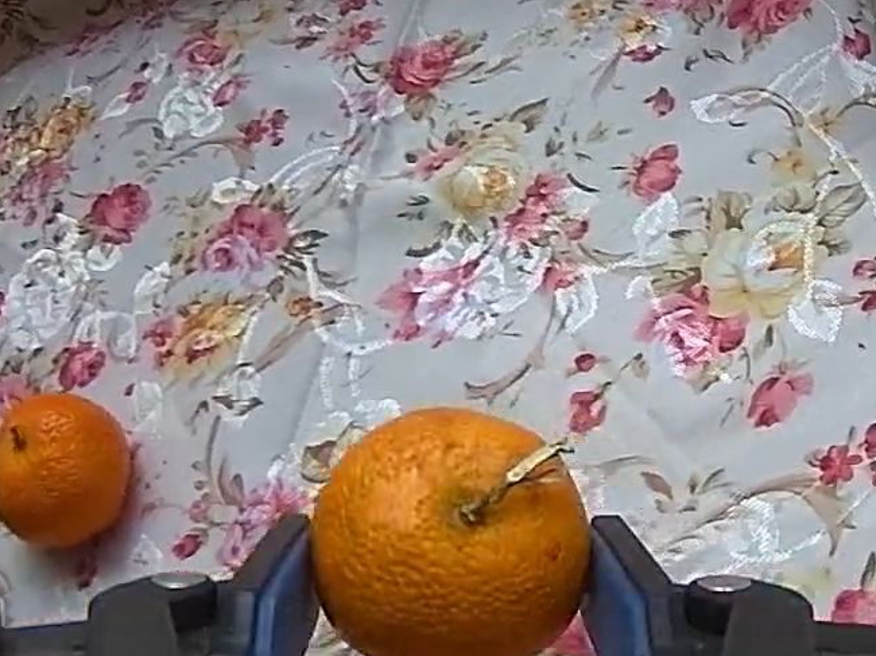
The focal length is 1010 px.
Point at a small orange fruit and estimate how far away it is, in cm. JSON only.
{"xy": [445, 530], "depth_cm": 11.8}
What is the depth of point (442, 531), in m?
0.118
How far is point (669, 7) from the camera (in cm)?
28.1
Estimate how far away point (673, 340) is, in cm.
22.8
